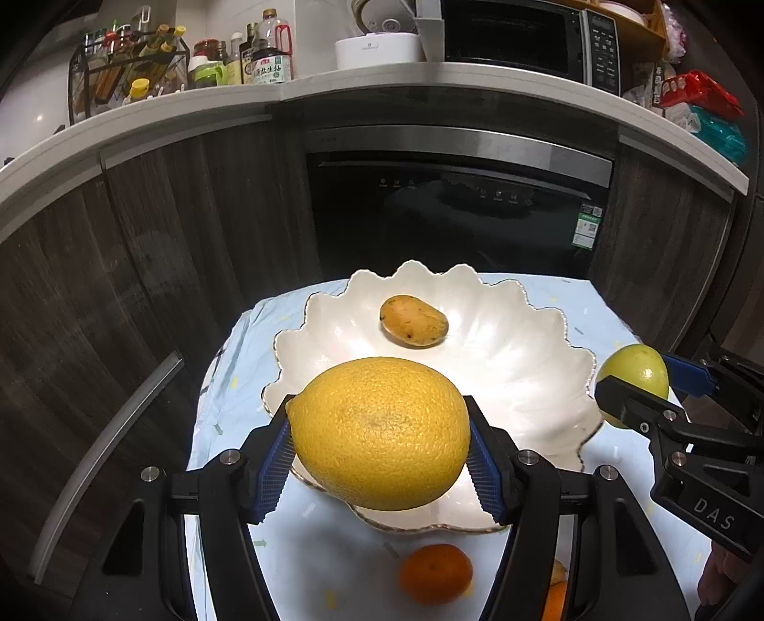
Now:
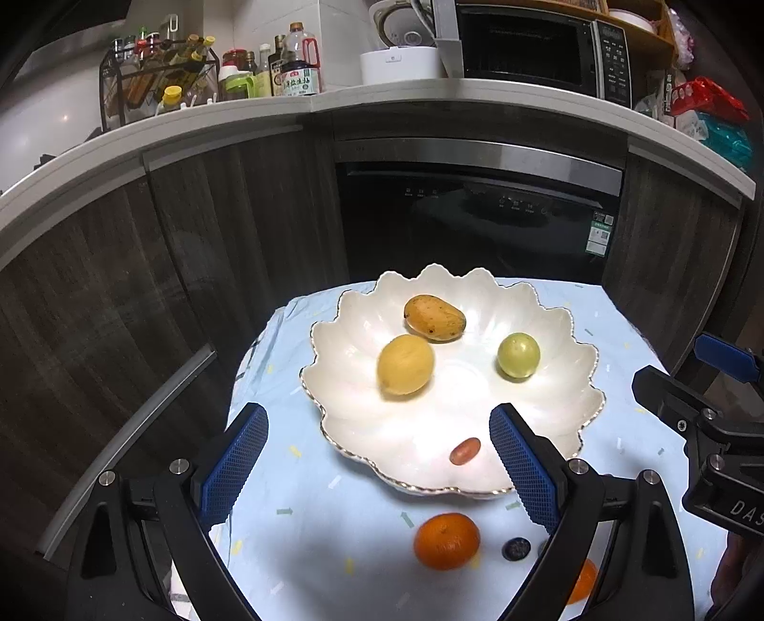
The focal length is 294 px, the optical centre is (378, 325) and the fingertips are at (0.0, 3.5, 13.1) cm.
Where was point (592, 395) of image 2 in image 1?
[589, 405]
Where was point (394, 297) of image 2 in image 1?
[367, 298]
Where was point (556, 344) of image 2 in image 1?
[547, 347]
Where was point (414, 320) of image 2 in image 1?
[391, 323]
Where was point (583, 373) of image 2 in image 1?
[579, 381]
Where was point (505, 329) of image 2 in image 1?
[490, 331]
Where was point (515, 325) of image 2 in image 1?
[501, 326]
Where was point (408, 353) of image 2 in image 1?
[383, 362]
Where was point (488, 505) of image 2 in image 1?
[480, 541]
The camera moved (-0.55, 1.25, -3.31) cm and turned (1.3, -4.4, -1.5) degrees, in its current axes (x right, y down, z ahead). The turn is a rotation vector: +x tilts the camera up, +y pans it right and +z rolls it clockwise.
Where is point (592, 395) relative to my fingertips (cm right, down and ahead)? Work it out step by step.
In image 1: (589, 405)
Lens distortion: large, but it has little effect on this depth
Corrected for the turn = (589, 405) rotated by (-1.3, 4.4, 1.5) degrees = (624, 424)
Shift in x = 624 − 592 = 32 px
Pixels from centre = 624 − 378 = 246 px
Depth = (focal length × move right − pixels from centre × move ahead) ÷ shift = (294 × (-0.55) − 246 × (-3.31)) ÷ 32 = (-161.7 − (-814.26)) ÷ 32 = 652.56 ÷ 32 = 20.4 cm
Right of the camera ≈ 18.9 cm
Down from the camera ≈ 6.2 cm
From the fingertips = (right, down, depth) − fingertips = (18.9, 6.2, 20.4) − (0.0, 3.5, 13.1) = (18.9, 2.7, 7.3) cm
Would closing now pinch that exact spot? no
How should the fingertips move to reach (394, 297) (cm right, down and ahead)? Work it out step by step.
In image 1: (367, 298)
Lens distortion: small
Corrected for the turn = (367, 298) rotated by (-1.3, 4.4, 1.5) degrees = (390, 305)
Shift in y = 305 − 297 = 8 px, too small to triangulate
Depth ≈ 35.3 cm
Right of the camera = (x − centre x) × depth ÷ focal length = (394 − 378) × 35.3 ÷ 294 = 1.9 cm
Down from the camera = (y − centre y) × depth ÷ focal length = (297 − 325) × 35.3 ÷ 294 = -3.4 cm
From the fingertips = (right, down, depth) − fingertips = (1.9, -3.4, 35.3) − (0.0, 3.5, 13.1) = (1.9, -6.9, 22.2) cm
Would closing now pinch that exact spot? no
